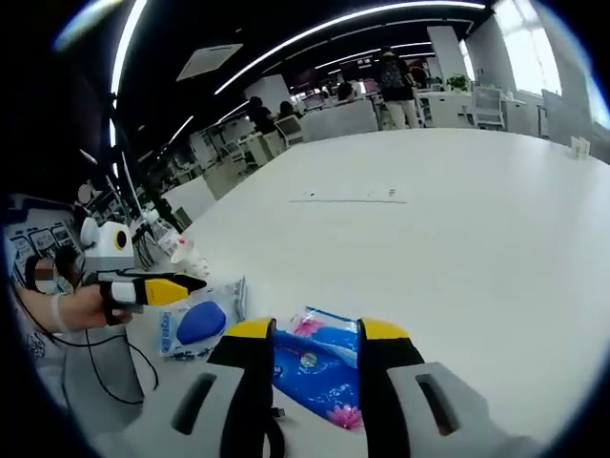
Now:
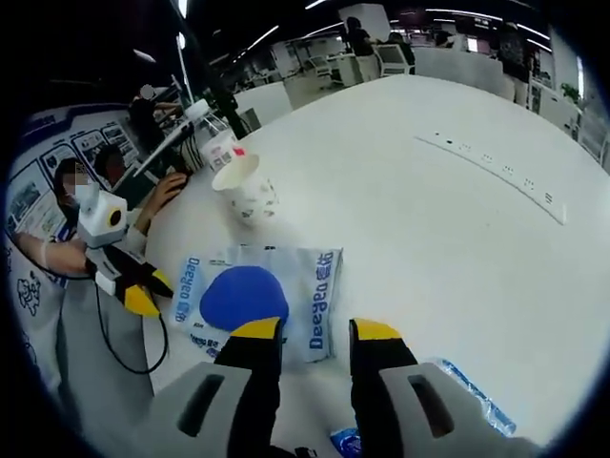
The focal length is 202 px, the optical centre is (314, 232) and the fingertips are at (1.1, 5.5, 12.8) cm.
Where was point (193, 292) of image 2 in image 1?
[170, 332]
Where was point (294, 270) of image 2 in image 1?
[225, 296]
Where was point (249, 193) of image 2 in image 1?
[192, 261]
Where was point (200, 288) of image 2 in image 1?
[175, 327]
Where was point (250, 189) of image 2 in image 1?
[192, 259]
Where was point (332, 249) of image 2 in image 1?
[240, 279]
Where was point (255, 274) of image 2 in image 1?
[206, 306]
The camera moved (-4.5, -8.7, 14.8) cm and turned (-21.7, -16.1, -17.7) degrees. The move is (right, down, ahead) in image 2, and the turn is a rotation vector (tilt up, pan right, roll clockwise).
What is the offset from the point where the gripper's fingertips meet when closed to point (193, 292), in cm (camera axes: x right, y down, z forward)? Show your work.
In image 1: (170, 332)
Lens distortion: too large to triangulate
Depth ~ 21.0 cm
Right of the camera ~ -15.1 cm
Down from the camera ~ 7.5 cm
Offset = (right, down, depth) - fingertips = (-15.1, 7.5, 21.0) - (1.1, 5.5, 12.8) = (-16.2, 2.0, 8.2) cm
Would the fingertips close on that exact spot? no
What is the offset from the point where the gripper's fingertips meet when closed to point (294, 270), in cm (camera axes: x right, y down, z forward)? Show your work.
In image 1: (225, 296)
Lens distortion: too large to triangulate
Depth ~ 19.0 cm
Right of the camera = (x - centre x) * depth / focal length = (294 - 314) * 19.0 / 202 = -1.9 cm
Down from the camera = (y - centre y) * depth / focal length = (270 - 232) * 19.0 / 202 = 3.6 cm
Offset = (right, down, depth) - fingertips = (-1.9, 3.6, 19.0) - (1.1, 5.5, 12.8) = (-3.0, -1.9, 6.2) cm
Would the fingertips close on that exact spot? no
